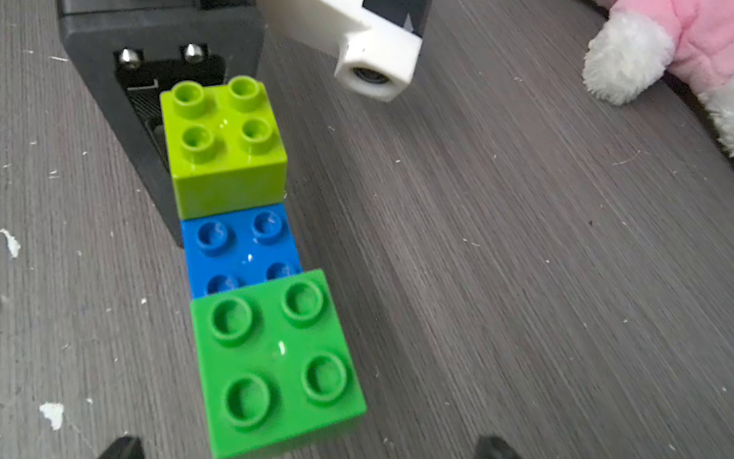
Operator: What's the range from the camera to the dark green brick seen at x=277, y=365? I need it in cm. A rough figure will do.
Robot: 9 centimeters
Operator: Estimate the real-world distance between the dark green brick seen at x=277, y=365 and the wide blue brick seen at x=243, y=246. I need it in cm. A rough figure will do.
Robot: 4 centimeters
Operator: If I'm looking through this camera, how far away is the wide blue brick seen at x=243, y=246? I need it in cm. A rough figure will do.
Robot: 13 centimeters
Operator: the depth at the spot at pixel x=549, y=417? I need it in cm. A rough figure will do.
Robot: 21 centimeters
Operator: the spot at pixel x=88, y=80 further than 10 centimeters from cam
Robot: Yep
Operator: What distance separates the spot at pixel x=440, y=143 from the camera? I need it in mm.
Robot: 276 millimeters
